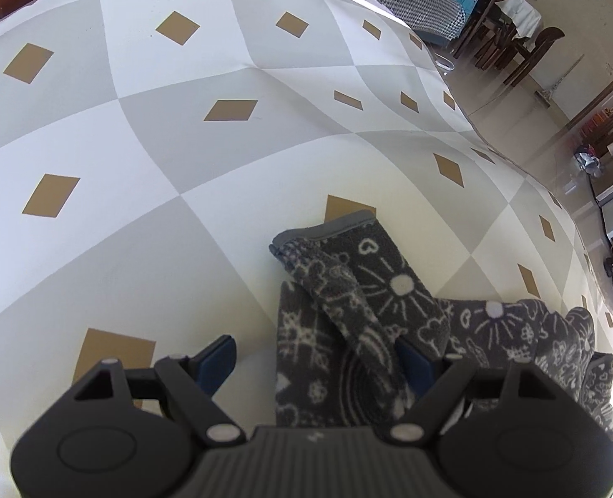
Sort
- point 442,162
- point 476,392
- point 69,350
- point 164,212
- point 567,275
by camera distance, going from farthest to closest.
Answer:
point 567,275 → point 442,162 → point 164,212 → point 69,350 → point 476,392

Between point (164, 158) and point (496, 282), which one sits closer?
point (164, 158)

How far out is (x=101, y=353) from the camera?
5.19 inches

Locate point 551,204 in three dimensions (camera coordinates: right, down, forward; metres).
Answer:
(0.488, -0.099, 0.476)

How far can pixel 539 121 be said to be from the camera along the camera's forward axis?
2060 mm

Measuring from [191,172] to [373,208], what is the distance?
0.14 meters

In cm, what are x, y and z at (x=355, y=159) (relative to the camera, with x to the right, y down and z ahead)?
(4.3, -8.0, 26.7)

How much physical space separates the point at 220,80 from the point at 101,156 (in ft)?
0.55

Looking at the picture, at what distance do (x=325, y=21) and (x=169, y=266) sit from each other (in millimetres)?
477

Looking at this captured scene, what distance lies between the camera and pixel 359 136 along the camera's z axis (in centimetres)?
29.9

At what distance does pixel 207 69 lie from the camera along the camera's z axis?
12.38 inches

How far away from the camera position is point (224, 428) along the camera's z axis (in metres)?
0.06

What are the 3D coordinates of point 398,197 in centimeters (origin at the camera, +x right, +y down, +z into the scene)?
(7.9, -4.5, 26.0)

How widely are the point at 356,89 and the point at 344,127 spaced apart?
173mm

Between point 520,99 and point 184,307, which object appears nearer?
point 184,307

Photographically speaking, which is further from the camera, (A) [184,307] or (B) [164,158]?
(B) [164,158]

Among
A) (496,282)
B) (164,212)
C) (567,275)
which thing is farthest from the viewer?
(567,275)

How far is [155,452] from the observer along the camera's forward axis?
48 millimetres

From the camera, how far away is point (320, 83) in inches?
15.43

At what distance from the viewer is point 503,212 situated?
35.2 centimetres

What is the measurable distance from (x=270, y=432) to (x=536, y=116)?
324.1 centimetres

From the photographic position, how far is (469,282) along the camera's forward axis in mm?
243

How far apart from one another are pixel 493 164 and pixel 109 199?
52.5cm
